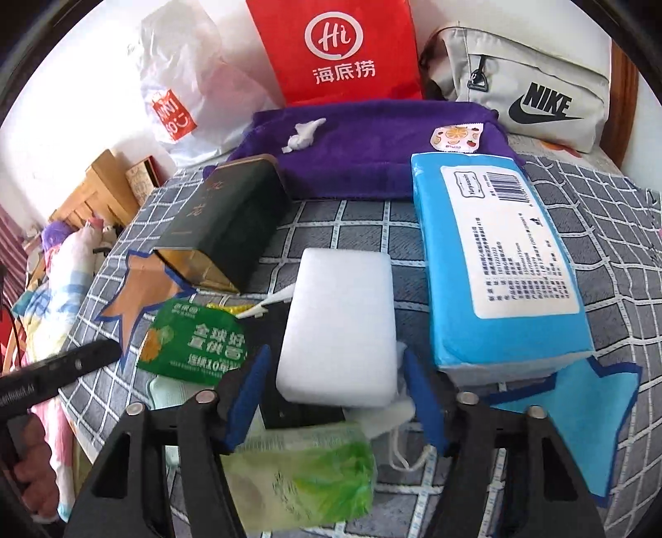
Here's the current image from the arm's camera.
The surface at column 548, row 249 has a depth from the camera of 10.2 cm.
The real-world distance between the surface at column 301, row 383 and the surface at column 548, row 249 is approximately 14.1 cm.
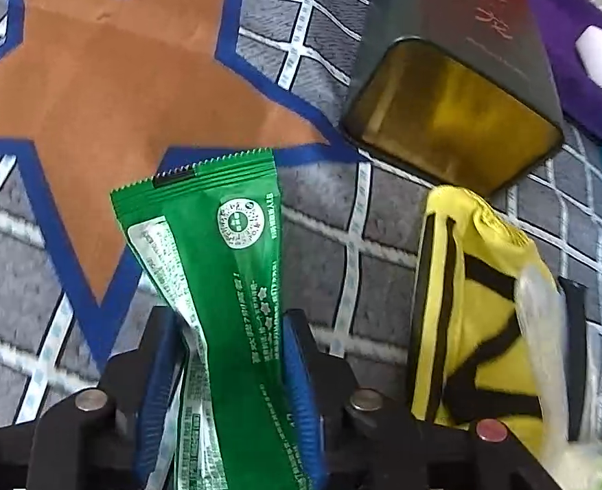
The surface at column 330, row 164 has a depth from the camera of 16.2 cm.
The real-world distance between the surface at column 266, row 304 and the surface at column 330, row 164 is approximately 7.0 cm.
